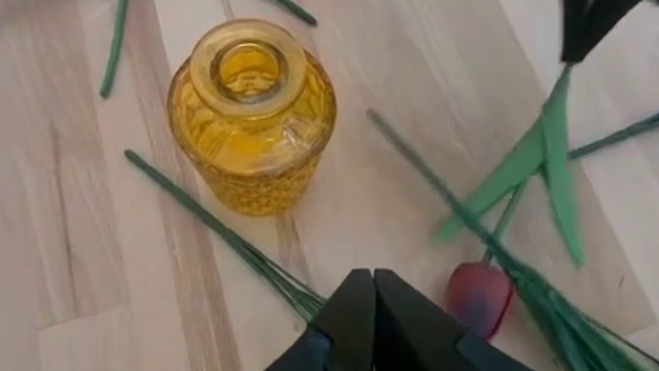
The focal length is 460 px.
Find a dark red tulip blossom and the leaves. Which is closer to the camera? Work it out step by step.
Dark red tulip blossom: at (484, 297), depth ≈ 23.5 cm
Leaves: at (544, 161), depth ≈ 25.9 cm
Depths: 23.5 < 25.9
Closer to the camera: dark red tulip blossom
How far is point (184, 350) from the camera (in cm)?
23.4
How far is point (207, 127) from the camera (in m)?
0.18
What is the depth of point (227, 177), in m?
0.20
